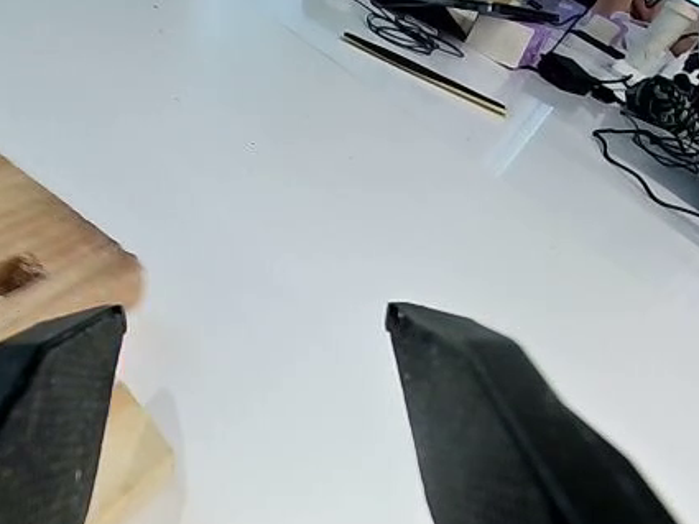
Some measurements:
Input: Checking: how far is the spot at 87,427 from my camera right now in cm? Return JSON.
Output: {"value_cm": 7.9}
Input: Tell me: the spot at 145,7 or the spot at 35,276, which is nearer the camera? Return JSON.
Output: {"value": "spot at 35,276"}
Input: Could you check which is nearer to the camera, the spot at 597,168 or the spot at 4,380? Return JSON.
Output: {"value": "spot at 4,380"}
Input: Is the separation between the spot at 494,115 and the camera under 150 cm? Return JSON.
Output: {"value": true}
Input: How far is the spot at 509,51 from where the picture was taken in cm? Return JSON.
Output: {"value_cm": 84.4}
